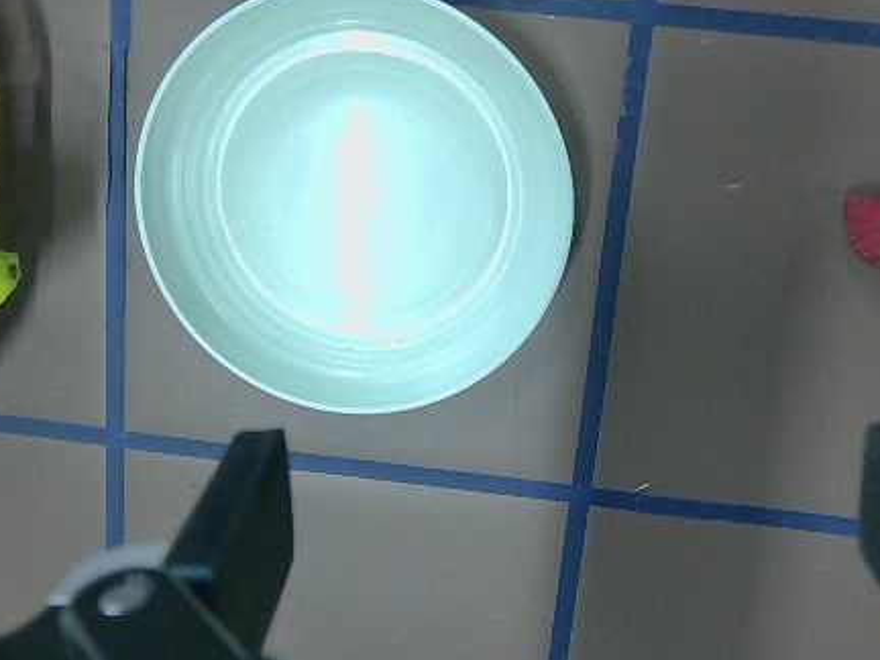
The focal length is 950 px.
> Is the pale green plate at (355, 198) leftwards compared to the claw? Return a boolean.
true
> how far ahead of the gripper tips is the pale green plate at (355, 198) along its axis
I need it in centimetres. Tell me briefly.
About 28.5 cm, forward only.
